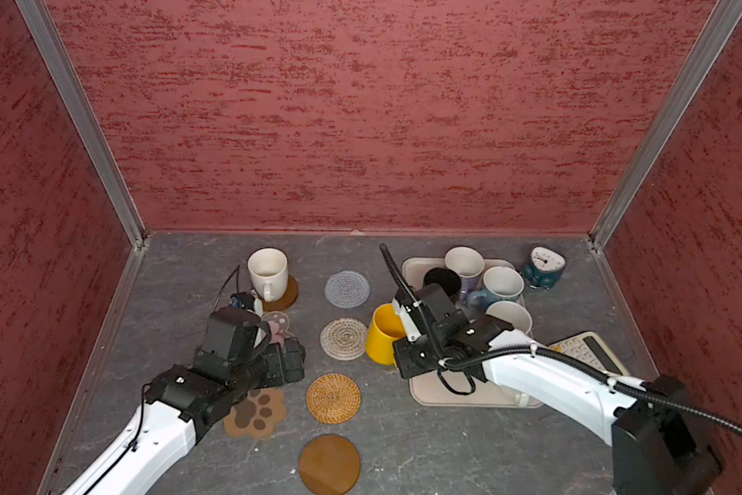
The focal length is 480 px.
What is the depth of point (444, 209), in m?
1.203
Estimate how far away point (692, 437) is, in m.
0.472
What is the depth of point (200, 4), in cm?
84.2
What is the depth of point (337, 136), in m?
1.044
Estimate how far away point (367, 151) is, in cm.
106.8
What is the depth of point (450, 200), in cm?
118.4
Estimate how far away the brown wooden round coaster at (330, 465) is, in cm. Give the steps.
Physical size: about 11.3 cm
Endpoints: (299, 465), (361, 465)
Size in pixels = 361 - 299 = 62 px
Depth = focal length * physical size / size in pixels = 480 * 11.3 / 62 = 87.5 cm
